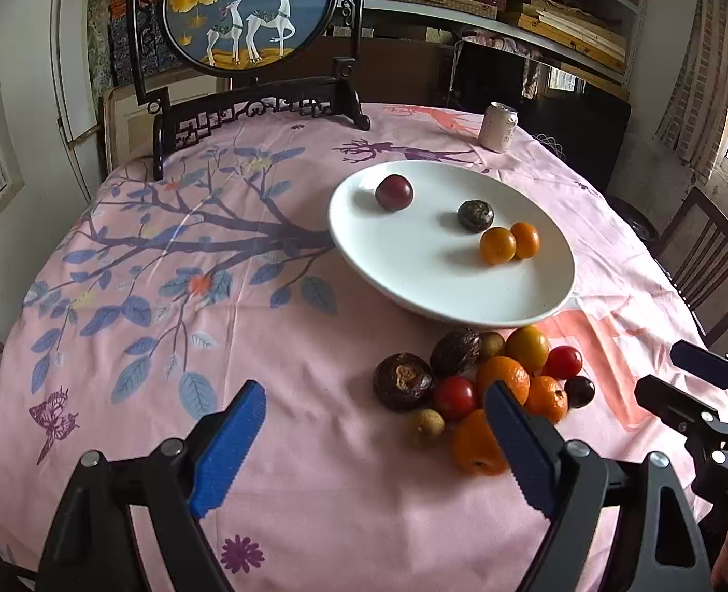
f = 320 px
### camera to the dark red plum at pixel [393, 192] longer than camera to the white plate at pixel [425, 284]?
yep

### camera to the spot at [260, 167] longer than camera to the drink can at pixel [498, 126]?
nope

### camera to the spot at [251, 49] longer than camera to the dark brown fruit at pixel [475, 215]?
yep

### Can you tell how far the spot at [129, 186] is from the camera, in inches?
15.0 inches

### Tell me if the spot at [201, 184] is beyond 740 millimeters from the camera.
nope

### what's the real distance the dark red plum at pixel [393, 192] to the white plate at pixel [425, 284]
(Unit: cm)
10.9 centimeters

